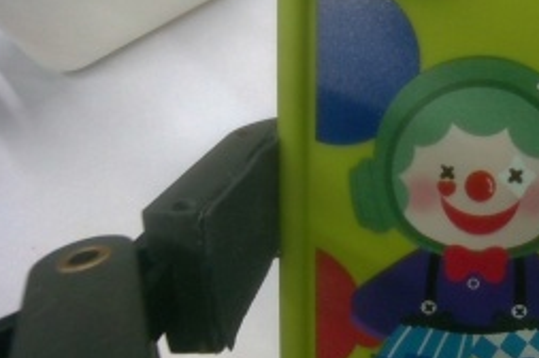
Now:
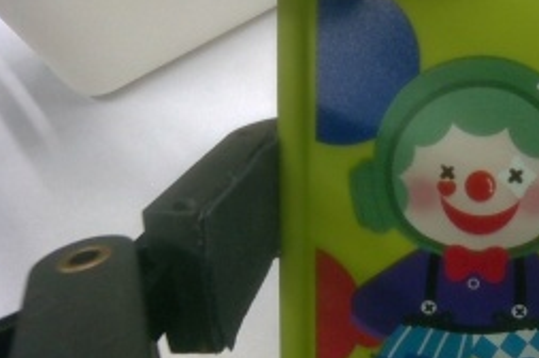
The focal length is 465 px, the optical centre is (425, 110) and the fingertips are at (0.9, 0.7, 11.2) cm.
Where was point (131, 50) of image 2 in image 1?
[103, 24]
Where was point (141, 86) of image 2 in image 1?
[118, 59]
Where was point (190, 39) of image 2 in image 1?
[170, 10]
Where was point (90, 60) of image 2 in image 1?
[61, 35]
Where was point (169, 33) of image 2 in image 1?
[145, 5]
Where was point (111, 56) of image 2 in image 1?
[85, 30]
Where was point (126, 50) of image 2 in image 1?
[101, 23]
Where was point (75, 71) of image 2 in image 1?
[45, 47]
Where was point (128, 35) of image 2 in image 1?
[99, 8]
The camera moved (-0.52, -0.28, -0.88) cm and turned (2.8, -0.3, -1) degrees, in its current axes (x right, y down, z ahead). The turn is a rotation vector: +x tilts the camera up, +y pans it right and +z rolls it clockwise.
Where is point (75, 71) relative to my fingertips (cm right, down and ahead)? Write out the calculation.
Same point in image 1: (45, 47)
Lens distortion: small
Without the rotation = (45, 47) rotated by (-2.8, 0.3, 1) degrees = (52, 64)
Parallax in x = 52 − 75 = -23 px
Pixels from centre = 52 − 425 = -373 px
Depth = (focal length × move right − pixels from centre × move ahead) / parallax = (465 × (-0.52) − (-373) × (-0.88)) / (-23) = (-241.8 − 328.24) / (-23) = -570.04 / (-23) = 24.8 cm
Right of the camera ≈ -18.9 cm
Down from the camera ≈ -2.1 cm
Offset = (right, down, depth) − fingertips = (-18.9, -2.1, 24.8) − (0.9, 0.7, 11.2) = (-19.8, -2.8, 13.6) cm
Would the fingertips close on that exact spot? no
